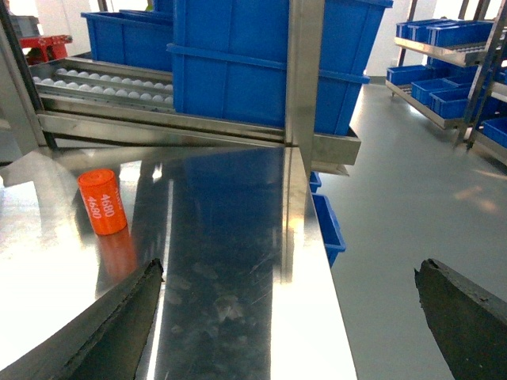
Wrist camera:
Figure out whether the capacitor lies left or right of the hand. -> left
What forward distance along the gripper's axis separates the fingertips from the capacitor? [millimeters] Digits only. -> 280
